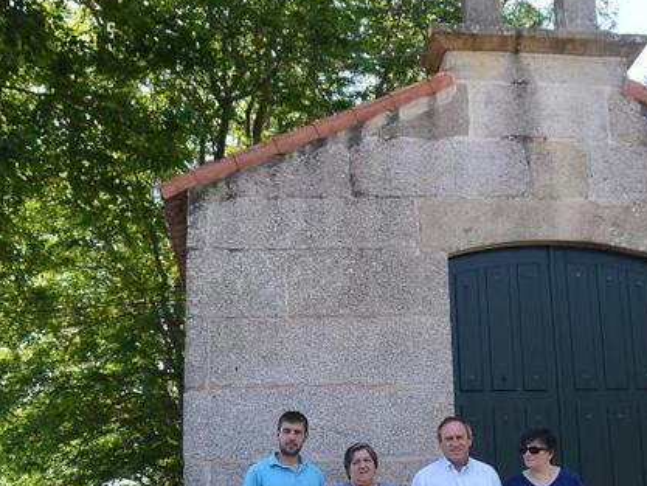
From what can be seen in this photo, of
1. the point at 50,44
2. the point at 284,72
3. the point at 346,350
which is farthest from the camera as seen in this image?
the point at 284,72

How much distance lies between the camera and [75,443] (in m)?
17.7

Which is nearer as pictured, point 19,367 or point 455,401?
point 455,401

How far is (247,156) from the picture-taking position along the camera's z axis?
300 inches

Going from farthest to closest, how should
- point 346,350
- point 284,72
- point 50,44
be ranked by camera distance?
point 284,72 > point 50,44 > point 346,350

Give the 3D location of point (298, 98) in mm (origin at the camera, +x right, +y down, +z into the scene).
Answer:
(-386, -2295, 17130)

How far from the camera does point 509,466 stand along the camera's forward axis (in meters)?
7.22

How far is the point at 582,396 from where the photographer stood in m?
7.45

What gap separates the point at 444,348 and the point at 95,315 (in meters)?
11.6

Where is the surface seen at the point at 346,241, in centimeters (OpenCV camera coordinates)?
(17, -1, 756)

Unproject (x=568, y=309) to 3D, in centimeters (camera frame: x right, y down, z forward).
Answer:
(177, 48, 761)

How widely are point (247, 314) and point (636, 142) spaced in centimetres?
323

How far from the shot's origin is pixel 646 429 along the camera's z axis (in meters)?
7.43

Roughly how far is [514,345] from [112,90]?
8.05 meters

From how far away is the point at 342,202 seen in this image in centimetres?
764

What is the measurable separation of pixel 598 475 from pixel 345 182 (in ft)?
8.99

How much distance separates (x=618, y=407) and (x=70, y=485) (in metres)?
12.2

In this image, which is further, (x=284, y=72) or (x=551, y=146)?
(x=284, y=72)

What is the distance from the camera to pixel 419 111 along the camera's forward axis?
7896mm

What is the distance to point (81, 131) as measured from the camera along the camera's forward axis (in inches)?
522

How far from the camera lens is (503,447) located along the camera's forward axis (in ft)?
23.9

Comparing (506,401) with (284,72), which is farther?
(284,72)

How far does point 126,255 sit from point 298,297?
11.3 m
